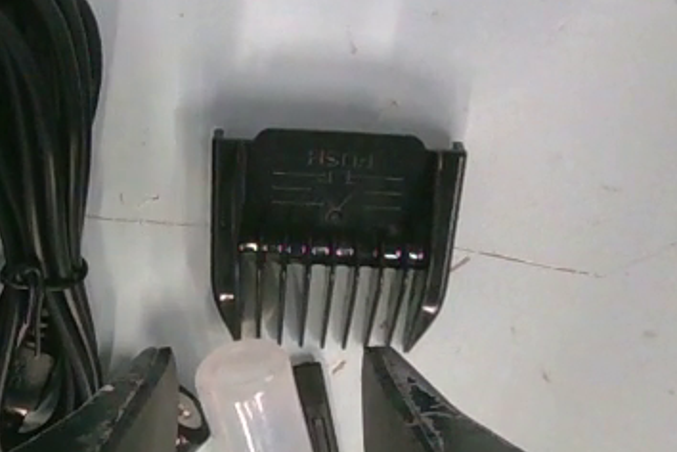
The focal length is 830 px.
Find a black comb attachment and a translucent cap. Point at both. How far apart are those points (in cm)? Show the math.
Black comb attachment: pixel (331, 200), depth ~ 16.0 cm
Translucent cap: pixel (241, 382), depth ~ 17.1 cm
Gap across the image ~ 4.1 cm
Depth gap = 17.1 - 16.0 = 1.1 cm
Distance = sqrt(gap across the image**2 + depth gap**2) = sqrt(4.1**2 + 1.1**2) = 4.2 cm
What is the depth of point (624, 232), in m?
0.174
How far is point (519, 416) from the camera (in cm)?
19.0
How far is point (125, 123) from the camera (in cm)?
16.7
